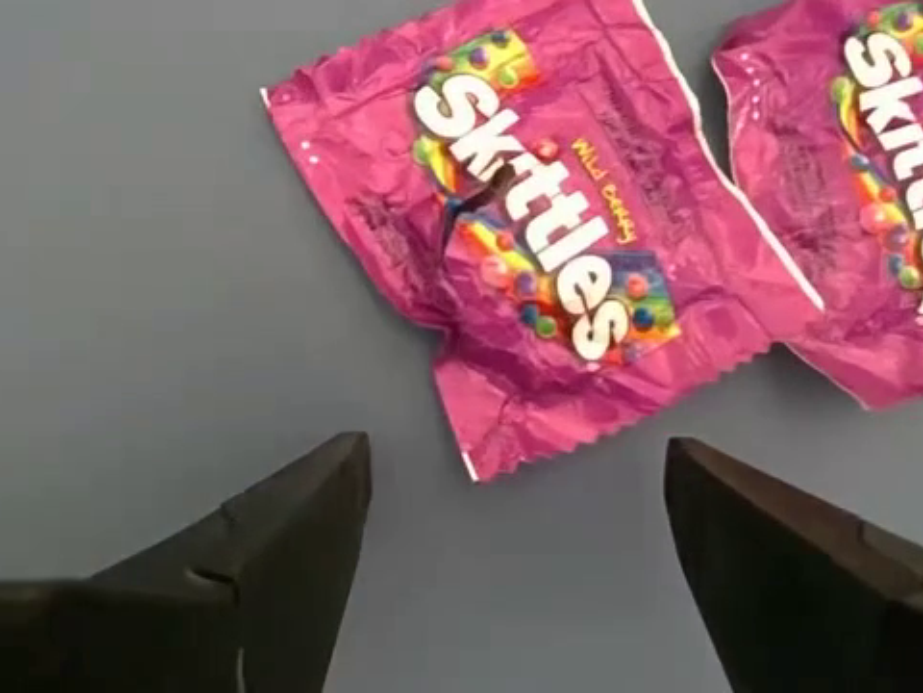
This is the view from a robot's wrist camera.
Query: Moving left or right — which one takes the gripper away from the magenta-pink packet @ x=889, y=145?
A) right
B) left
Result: B) left
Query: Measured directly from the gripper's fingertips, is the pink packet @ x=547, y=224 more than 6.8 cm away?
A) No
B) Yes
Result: A) No
